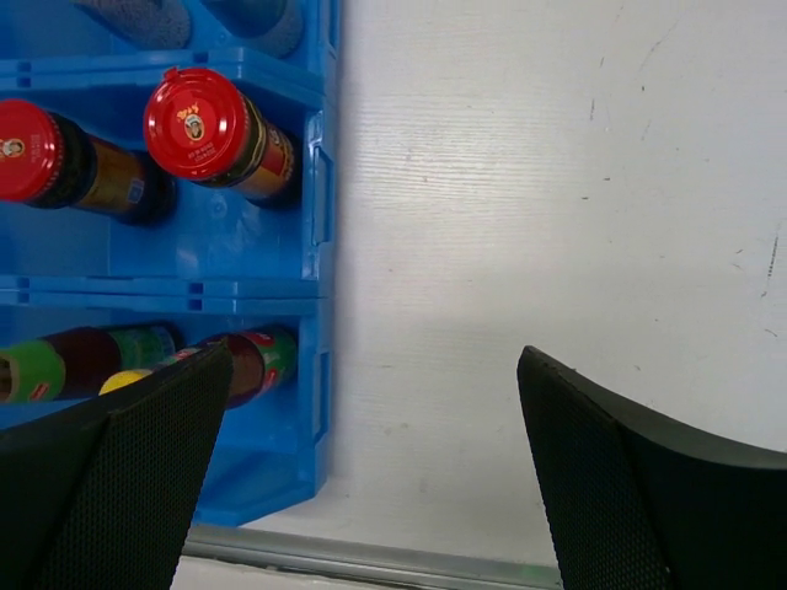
right shift needed to reach the blue bin @ [230, 264]?
A) Yes
B) No
-> B)
Tell me which way, left or right, the TCP should go for the dark condiment bottle @ [205, 134].
A) left
B) right
-> A)
